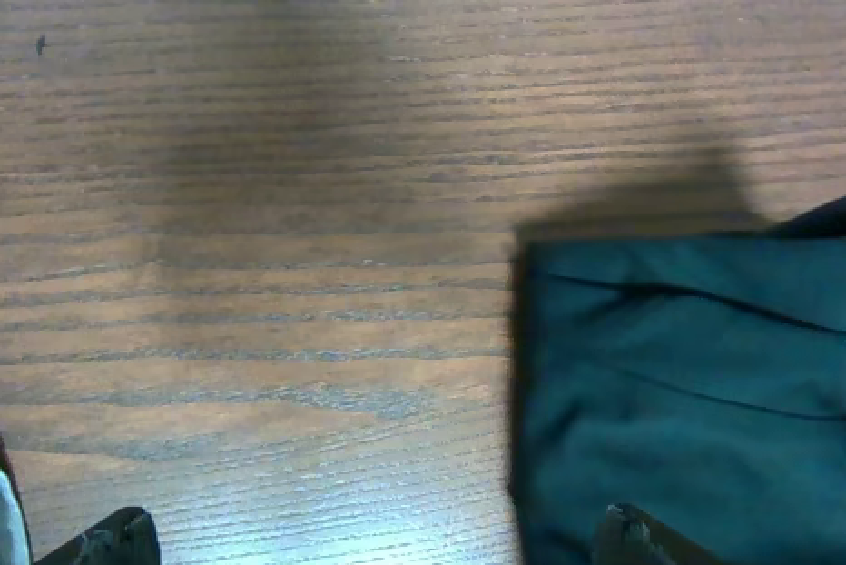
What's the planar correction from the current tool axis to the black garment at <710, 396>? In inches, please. The gripper should go 5 inches to the right and 2 inches down.
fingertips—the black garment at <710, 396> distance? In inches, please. I estimate 8 inches.
